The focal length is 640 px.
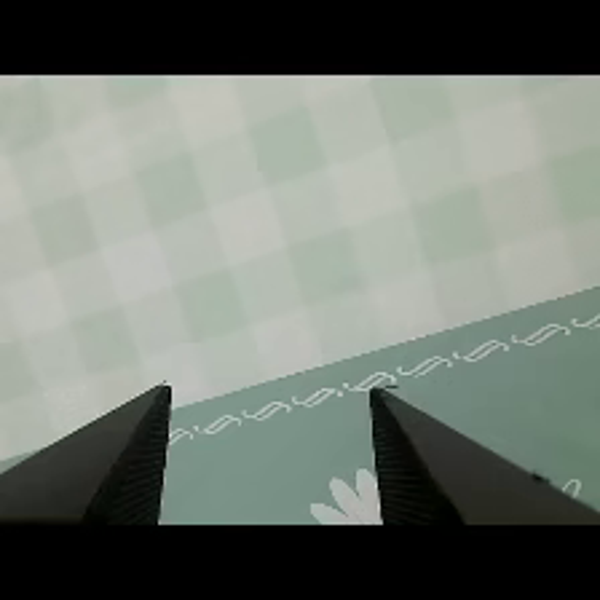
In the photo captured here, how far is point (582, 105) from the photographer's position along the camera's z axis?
14.16 inches

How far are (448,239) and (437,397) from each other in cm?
9.8

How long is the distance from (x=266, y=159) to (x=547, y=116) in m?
0.16

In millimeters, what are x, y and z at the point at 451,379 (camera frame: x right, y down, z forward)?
(106, 42, 396)

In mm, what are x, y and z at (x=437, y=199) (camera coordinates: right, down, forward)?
(94, -66, 381)

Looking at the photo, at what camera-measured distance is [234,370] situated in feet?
1.38

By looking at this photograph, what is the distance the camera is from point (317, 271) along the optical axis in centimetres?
40.1

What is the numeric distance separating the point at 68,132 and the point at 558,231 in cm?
30.9

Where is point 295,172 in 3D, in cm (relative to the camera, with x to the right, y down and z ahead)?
(1.0, -8.4, 39.4)

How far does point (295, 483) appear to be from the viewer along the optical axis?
0.42 m

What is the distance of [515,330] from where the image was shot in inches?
15.15

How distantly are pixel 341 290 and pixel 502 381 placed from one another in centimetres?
11.2

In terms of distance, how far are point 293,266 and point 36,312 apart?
181mm

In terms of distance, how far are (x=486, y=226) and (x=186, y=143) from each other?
0.19m

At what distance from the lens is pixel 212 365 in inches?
16.63

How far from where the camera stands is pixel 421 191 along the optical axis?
1.254 feet

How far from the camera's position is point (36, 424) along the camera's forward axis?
1.485ft

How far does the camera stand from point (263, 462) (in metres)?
0.43
